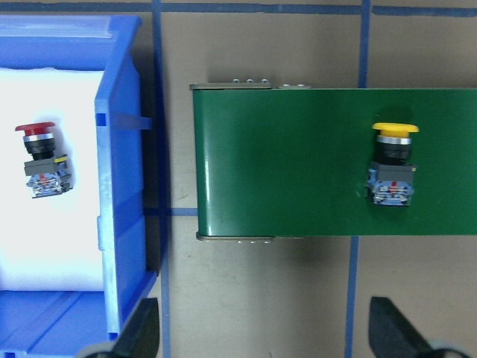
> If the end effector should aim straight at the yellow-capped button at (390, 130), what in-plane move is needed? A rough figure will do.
130 millimetres to the right, 86 millimetres up.
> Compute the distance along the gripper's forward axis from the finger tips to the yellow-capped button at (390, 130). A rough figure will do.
About 183 millimetres.
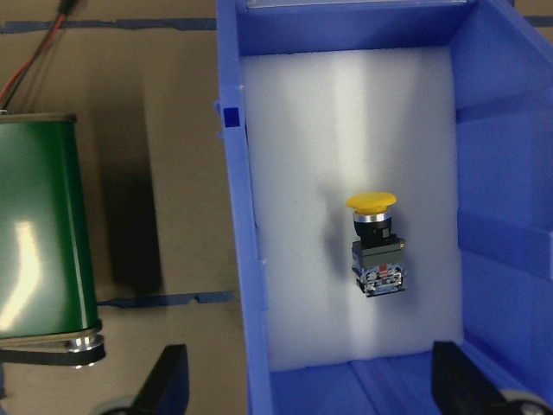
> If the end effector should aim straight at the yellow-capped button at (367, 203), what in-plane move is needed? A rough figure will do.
56 millimetres to the right, 44 millimetres up.
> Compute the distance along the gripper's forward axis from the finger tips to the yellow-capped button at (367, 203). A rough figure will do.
About 152 millimetres.
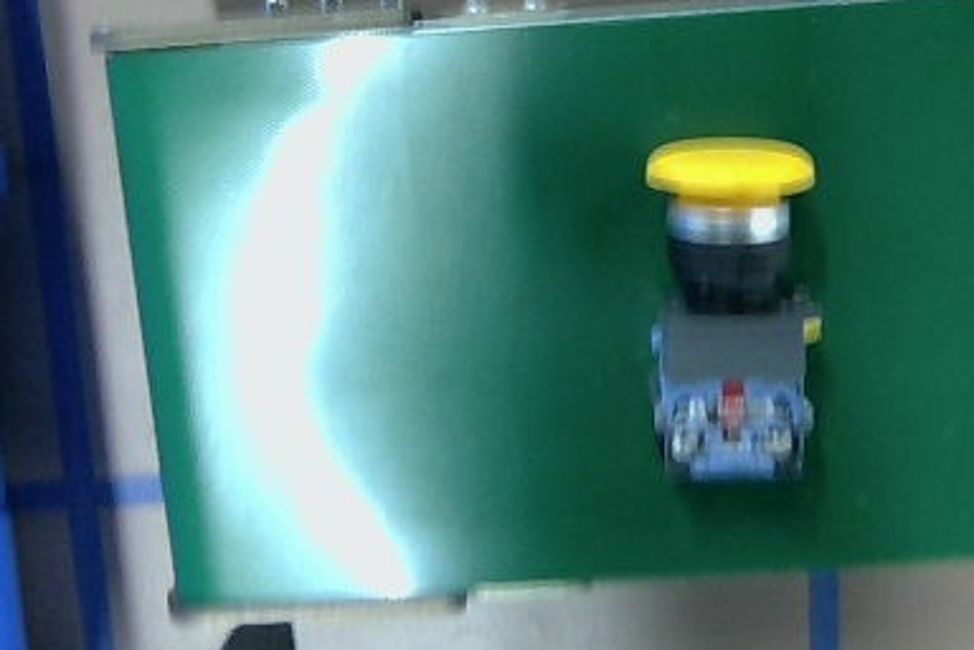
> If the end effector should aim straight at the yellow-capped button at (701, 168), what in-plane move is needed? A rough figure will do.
18 millimetres to the right, 56 millimetres up.
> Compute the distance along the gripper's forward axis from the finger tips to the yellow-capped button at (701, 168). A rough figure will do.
About 137 millimetres.
